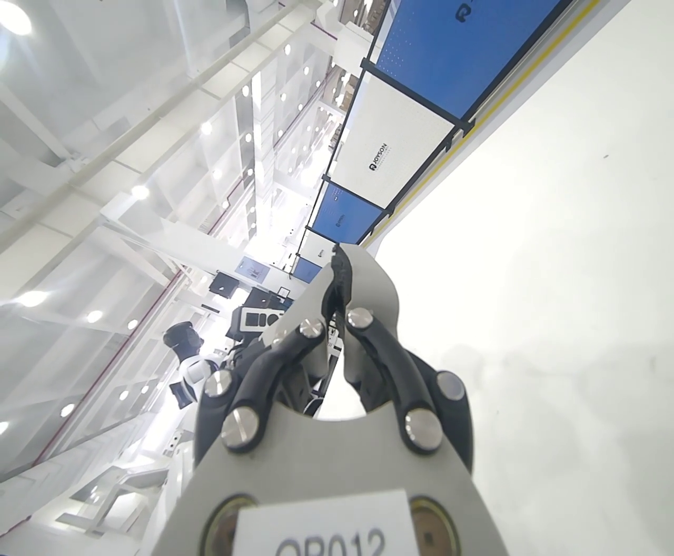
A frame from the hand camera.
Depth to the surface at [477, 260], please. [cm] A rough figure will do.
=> 30
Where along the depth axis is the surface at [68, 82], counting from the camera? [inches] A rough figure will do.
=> 176
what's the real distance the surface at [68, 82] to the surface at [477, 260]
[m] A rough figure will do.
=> 7.75
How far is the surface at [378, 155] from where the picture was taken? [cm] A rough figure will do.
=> 259
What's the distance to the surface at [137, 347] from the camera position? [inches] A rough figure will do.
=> 278
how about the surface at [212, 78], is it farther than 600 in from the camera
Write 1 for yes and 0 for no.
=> 0
